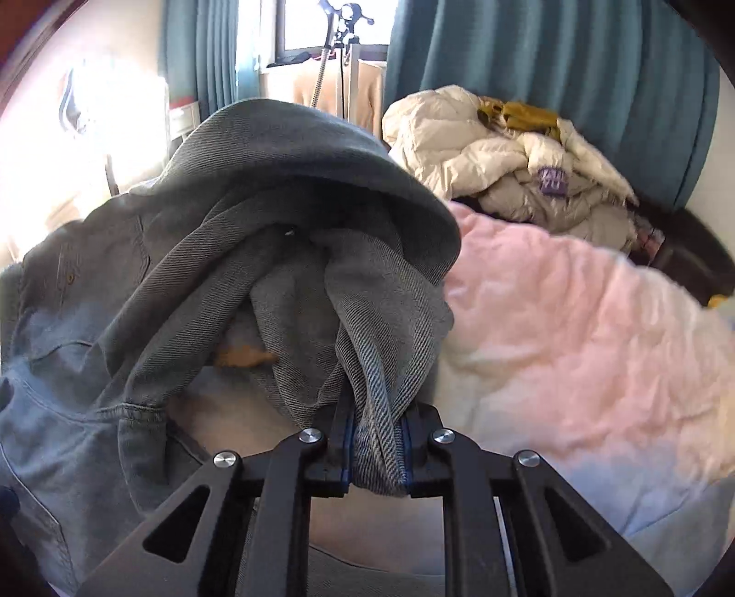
Say the depth of the spot at pixel (545,209). Measure in cm. Roughly is fine. Tell me briefly.
64 centimetres or so.
Note to self: check how much farther the spot at pixel (607,315) is from the camera than the spot at pixel (240,436). Measure in cm. Roughly is fine. Tell me briefly.
About 8 centimetres further away.
Not the pixel distance, the real one: how far is the spot at pixel (549,292) from the spot at pixel (145,361)? Measure in cm. Roughly is fine. Tell me briefly.
The distance is about 34 centimetres.
Find the depth of the spot at pixel (598,288). Measure in cm. Roughly is fine. Tell me briefly.
26 centimetres.
Judging by depth only, is the spot at pixel (236,216) nearer to the viewer than the spot at pixel (549,292)? True or false?
true
